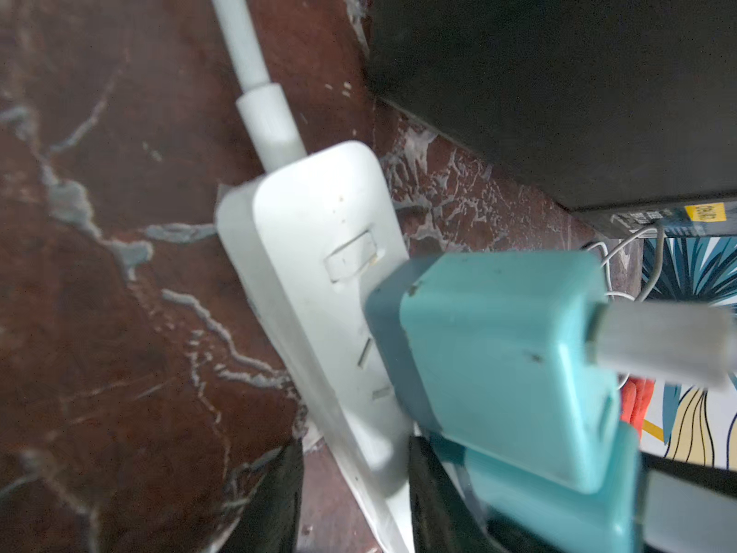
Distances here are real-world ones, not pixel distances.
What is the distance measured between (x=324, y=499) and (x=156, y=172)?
108 mm

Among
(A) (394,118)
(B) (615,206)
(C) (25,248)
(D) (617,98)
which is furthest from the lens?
(B) (615,206)

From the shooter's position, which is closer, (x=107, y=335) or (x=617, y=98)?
(x=107, y=335)

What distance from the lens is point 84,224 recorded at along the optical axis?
62 millimetres

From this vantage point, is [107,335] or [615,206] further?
[615,206]

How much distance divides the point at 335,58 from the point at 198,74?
0.05m

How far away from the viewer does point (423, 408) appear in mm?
84

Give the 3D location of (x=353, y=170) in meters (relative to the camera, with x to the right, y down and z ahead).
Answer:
(-0.004, -0.025, 0.079)

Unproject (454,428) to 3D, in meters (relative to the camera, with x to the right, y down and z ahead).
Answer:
(0.021, 0.035, 0.078)

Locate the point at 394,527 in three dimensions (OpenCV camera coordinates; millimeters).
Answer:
(8, 76, 101)

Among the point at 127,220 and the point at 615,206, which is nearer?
the point at 127,220

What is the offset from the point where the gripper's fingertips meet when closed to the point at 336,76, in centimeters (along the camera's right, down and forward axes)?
(-0.6, -11.4, 0.9)

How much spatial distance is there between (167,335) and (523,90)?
0.12 m

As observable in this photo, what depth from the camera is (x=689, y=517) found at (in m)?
0.07

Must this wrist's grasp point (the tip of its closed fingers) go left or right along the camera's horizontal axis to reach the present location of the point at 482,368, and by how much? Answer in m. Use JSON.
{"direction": "right", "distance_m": 0.027}

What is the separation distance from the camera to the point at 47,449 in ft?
0.20

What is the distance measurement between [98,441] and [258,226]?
0.188 ft

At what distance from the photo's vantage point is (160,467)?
0.07 meters

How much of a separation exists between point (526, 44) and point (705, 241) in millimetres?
623

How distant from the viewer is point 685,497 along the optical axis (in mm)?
68

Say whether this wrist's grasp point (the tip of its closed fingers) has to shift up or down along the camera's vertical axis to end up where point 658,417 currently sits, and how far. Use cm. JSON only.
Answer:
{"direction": "down", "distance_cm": 15.6}

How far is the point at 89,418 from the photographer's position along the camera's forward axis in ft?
0.21

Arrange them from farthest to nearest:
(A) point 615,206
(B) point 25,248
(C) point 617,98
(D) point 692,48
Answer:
(A) point 615,206 → (C) point 617,98 → (D) point 692,48 → (B) point 25,248

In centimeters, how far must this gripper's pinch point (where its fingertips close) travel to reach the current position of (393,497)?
1.8

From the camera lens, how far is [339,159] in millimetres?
76

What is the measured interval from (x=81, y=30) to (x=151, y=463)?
9.1 centimetres

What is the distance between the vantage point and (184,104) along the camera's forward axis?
0.07 metres
